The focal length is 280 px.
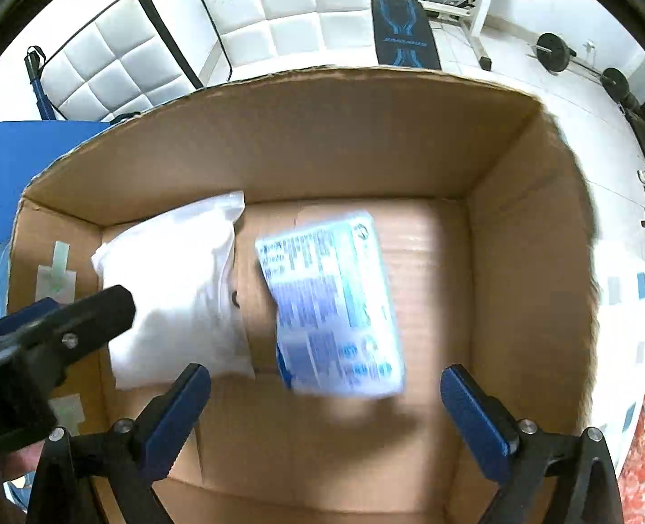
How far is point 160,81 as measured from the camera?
532 mm

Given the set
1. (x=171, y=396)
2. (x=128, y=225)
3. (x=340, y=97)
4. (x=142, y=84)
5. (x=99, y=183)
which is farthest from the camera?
(x=142, y=84)

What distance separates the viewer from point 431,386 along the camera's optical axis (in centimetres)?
18.0

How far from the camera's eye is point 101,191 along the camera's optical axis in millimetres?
166

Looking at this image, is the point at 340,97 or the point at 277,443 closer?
the point at 340,97

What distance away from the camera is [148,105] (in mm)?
595

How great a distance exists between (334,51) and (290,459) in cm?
87.3

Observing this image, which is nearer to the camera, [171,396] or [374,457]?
[171,396]

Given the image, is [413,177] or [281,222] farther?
[281,222]

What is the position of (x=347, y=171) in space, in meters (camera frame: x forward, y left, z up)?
(0.171, -0.016, 0.058)

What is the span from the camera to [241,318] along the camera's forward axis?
0.207m

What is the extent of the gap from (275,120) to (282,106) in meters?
0.011

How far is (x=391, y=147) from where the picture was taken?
0.461 feet

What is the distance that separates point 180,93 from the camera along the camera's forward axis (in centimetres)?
58.5

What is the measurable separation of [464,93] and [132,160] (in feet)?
0.609

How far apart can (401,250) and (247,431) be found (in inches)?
7.57

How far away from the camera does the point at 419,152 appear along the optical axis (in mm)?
141

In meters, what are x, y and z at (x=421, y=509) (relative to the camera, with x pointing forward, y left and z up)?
(0.159, -0.090, -0.216)

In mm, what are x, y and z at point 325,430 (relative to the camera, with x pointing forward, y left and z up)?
(186, -2, -130)

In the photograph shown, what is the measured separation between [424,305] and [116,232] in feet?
1.015

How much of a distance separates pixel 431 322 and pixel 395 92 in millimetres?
153

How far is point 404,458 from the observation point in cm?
17.3

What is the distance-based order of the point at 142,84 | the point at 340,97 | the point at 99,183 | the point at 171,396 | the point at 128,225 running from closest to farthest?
the point at 171,396 < the point at 340,97 < the point at 99,183 < the point at 128,225 < the point at 142,84
